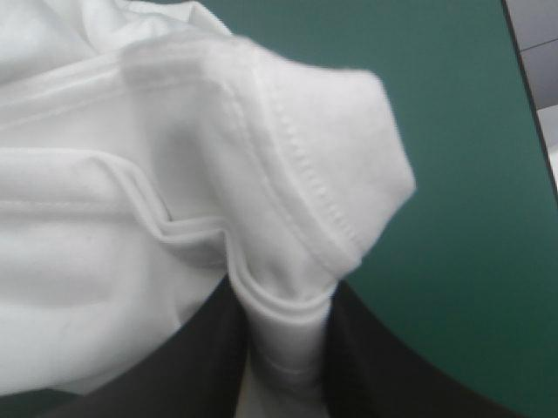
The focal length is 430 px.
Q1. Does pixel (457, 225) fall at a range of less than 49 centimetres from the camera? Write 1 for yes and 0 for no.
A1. 1

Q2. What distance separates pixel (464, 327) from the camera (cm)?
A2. I'd say 20.3 centimetres.

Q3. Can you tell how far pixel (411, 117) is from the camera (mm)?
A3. 197 millimetres from the camera.

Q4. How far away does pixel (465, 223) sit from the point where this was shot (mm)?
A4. Its depth is about 201 millimetres.

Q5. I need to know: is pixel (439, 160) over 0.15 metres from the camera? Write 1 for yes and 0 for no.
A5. 1

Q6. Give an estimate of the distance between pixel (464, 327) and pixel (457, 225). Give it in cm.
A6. That's roughly 4.8 centimetres.

